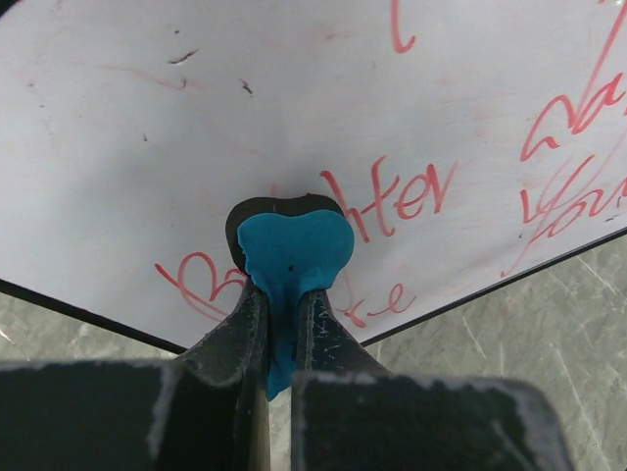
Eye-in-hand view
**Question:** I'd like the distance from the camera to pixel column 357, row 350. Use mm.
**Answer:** 85 millimetres

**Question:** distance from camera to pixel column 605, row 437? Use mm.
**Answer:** 276 millimetres

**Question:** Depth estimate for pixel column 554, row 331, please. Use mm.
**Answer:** 280 millimetres

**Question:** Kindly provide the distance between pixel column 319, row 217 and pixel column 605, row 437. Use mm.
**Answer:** 279 millimetres

